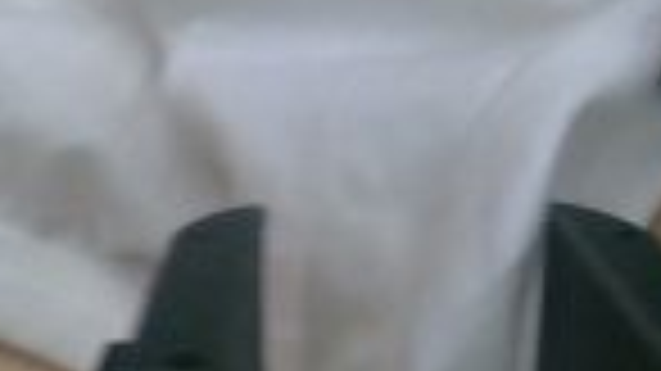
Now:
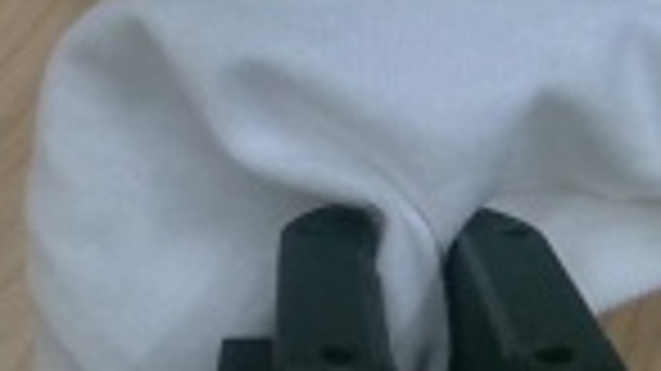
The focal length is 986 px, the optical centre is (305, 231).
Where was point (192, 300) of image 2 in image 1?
out of view
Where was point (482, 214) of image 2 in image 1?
moved
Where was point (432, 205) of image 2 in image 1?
moved
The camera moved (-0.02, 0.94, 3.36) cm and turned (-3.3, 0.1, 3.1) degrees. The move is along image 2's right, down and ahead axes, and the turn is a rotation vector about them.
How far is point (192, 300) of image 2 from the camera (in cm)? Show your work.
Same point in image 1: out of view, so can't triangulate
Depth ~ 9.8 cm
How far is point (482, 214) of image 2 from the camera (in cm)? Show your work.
Same point in image 1: it moved, so can't triangulate
Depth ~ 10.0 cm
